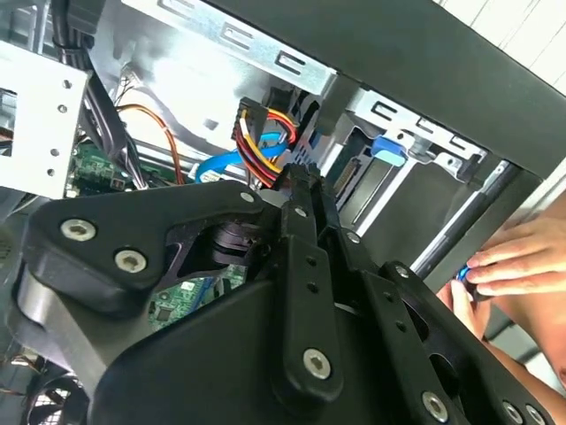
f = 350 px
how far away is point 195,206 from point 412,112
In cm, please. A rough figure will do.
about 11 centimeters
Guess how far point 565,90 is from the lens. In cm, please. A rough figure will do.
about 36 centimeters
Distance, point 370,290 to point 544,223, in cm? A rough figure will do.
about 45 centimeters
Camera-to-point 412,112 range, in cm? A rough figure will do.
about 15 centimeters
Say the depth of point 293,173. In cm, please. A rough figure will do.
about 15 centimeters
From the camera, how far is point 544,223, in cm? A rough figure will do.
about 43 centimeters
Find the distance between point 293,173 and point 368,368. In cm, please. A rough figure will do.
about 9 centimeters
